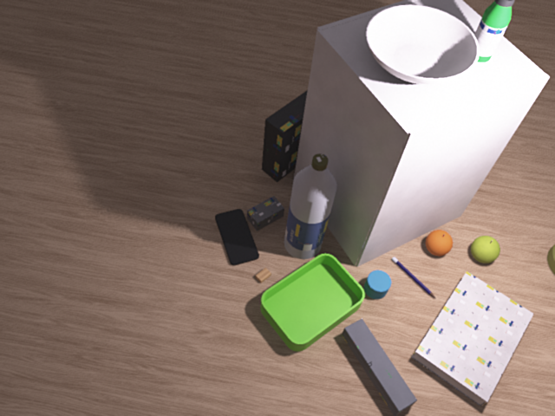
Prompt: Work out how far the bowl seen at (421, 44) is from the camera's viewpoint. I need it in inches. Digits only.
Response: 40

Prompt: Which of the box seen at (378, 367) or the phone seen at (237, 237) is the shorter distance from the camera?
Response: box

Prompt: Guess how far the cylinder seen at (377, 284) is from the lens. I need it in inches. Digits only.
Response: 47

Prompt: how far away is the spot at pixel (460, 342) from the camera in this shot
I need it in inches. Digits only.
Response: 45

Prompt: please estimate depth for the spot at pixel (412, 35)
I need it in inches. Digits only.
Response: 40

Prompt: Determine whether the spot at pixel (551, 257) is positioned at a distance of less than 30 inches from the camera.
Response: no

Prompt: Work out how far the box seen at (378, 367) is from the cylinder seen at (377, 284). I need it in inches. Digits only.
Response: 7

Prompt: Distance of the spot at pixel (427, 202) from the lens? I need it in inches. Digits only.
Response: 46

